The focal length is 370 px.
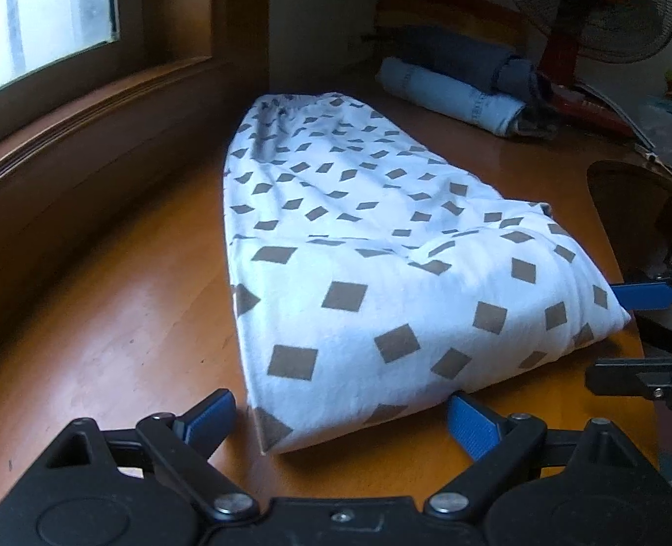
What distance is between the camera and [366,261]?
0.138 metres

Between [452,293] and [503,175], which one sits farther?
[503,175]

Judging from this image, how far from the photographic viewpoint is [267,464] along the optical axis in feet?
0.439

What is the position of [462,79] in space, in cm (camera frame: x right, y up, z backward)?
(18.5, 29.2, -46.6)

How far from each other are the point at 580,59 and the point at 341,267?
889 millimetres

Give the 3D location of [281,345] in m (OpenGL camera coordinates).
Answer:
(-0.018, -0.024, -0.118)

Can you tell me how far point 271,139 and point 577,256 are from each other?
0.293m

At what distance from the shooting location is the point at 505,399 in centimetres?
15.9

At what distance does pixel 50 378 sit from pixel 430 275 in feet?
0.673

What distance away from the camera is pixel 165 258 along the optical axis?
0.231 m

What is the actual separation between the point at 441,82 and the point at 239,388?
516 millimetres

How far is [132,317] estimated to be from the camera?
0.189 metres

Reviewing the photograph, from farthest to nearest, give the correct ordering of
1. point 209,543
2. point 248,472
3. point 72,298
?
1. point 72,298
2. point 248,472
3. point 209,543

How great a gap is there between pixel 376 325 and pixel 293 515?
79mm

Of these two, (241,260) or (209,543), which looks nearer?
(209,543)

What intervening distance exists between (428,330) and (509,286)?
0.045 meters

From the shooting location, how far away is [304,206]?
244 mm

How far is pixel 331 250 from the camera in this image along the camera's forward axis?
0.141 metres

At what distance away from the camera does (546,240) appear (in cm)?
16.3

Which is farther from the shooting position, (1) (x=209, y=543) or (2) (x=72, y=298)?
(2) (x=72, y=298)

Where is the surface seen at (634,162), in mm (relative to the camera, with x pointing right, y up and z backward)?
(569, 230, -502)

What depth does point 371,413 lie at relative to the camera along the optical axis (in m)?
0.120

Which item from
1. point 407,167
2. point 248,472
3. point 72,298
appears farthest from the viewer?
point 407,167
